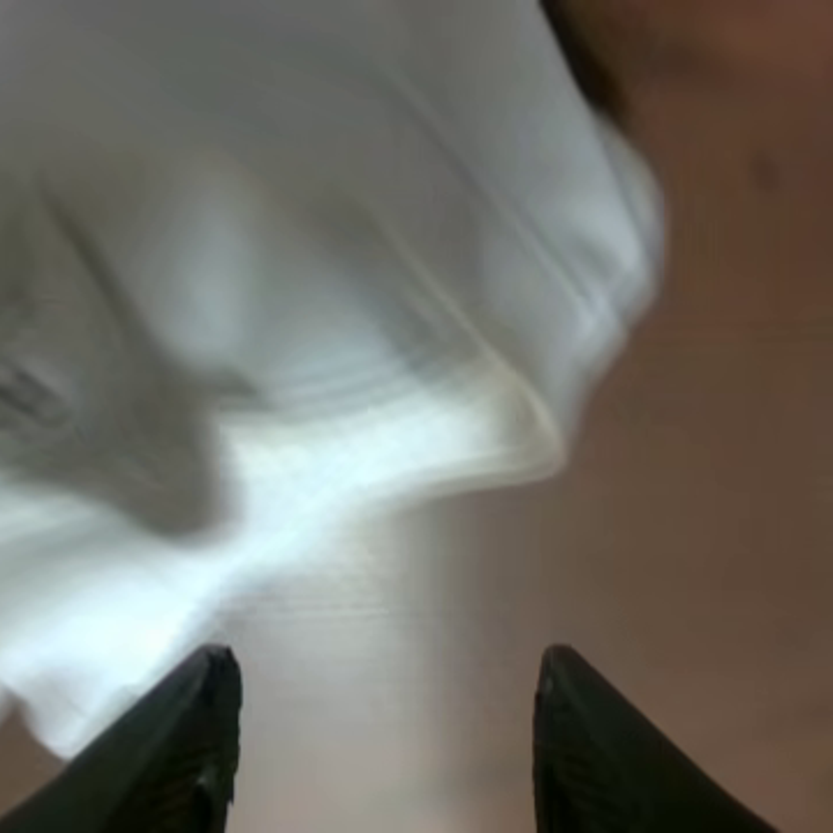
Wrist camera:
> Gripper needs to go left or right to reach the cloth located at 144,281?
Left.
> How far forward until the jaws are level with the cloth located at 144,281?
0.071 m.
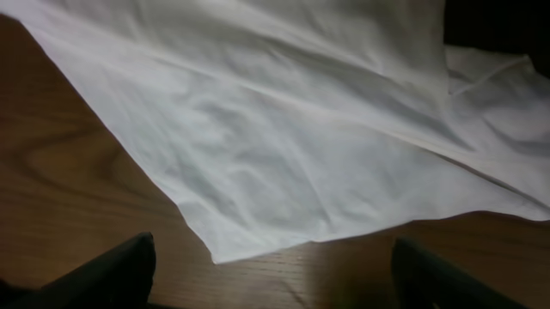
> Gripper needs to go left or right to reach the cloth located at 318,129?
Right.
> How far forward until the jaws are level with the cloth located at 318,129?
0.162 m.
